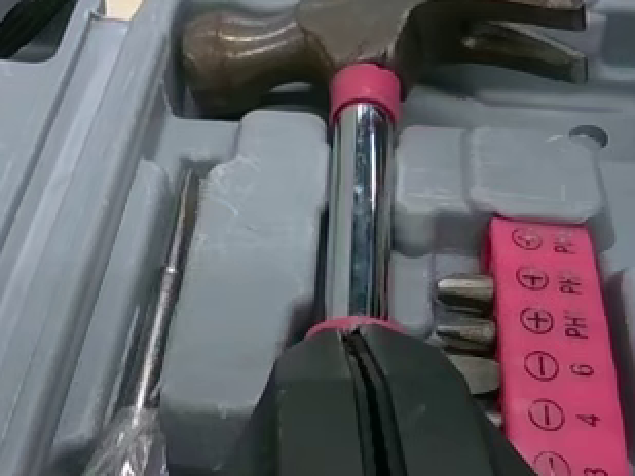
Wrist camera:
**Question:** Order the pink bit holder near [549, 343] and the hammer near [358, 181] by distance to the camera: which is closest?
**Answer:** The pink bit holder

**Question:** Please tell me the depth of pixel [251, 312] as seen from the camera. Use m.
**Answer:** About 0.118 meters

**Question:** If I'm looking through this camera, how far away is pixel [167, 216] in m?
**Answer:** About 0.133 meters

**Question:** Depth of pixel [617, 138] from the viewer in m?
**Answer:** About 0.156 meters

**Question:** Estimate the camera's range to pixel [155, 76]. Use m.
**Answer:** About 0.149 meters

